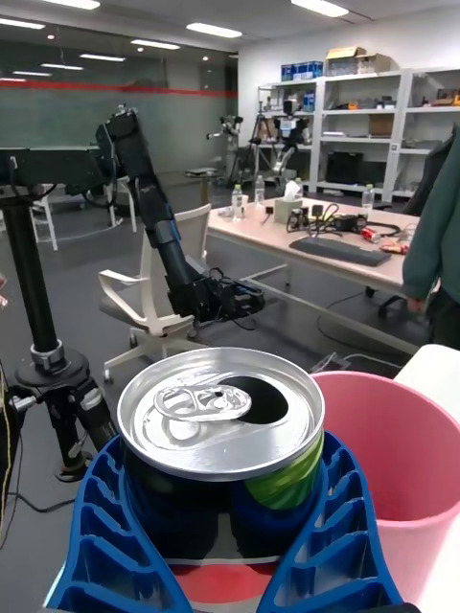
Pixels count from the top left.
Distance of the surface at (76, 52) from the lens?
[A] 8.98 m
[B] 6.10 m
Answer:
[B] 6.10 m
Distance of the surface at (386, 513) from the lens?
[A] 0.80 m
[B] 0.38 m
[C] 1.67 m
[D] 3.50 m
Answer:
[B] 0.38 m
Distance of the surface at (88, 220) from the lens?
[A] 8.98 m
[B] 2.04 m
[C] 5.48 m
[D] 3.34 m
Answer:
[C] 5.48 m
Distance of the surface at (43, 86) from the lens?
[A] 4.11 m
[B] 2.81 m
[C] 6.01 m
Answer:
[C] 6.01 m
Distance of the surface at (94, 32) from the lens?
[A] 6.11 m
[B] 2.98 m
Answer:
[A] 6.11 m
